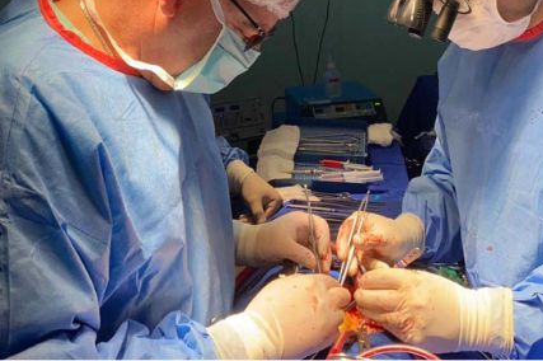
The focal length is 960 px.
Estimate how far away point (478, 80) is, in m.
1.433
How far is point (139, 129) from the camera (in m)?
1.083
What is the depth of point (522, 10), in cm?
133.3
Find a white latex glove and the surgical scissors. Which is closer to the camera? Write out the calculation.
White latex glove: pixel (438, 312), depth ~ 116.5 cm
Surgical scissors: pixel (350, 239), depth ~ 138.6 cm
Depths: 116.5 < 138.6
Closer: white latex glove
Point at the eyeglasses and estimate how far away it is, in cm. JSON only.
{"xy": [258, 29], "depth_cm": 116.4}
